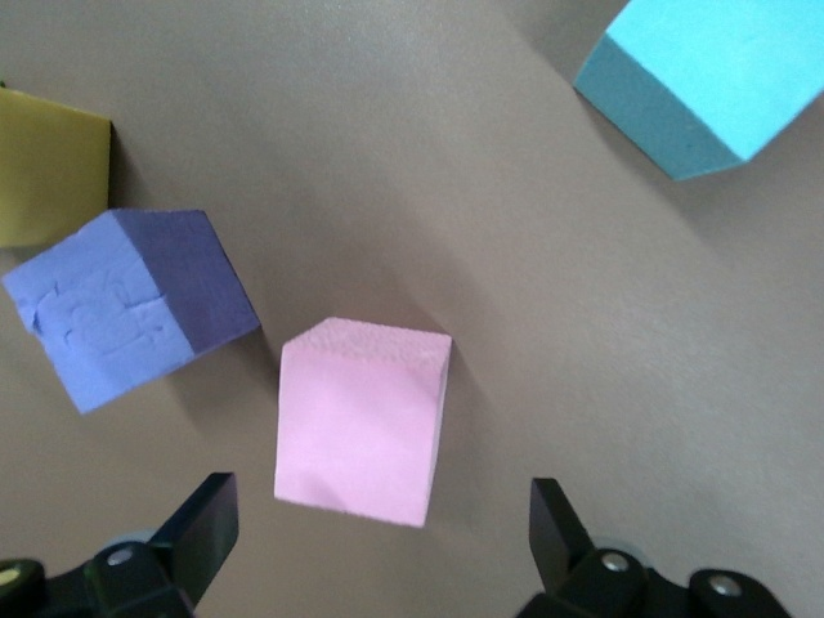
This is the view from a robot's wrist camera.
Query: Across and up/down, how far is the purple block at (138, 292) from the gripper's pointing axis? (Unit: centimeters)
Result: To center the purple block at (138, 292) on the tool axis, the gripper moves 9.3 cm left and 6.8 cm up.
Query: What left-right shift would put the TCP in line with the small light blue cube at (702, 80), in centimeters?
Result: That's 9.8 cm right.
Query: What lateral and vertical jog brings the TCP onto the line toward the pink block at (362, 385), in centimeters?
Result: 0.9 cm left and 3.5 cm up, then it's aligned.
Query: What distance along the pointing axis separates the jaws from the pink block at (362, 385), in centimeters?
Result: I'd say 2.0 cm.
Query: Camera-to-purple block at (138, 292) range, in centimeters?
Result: It's 18.5 cm away.
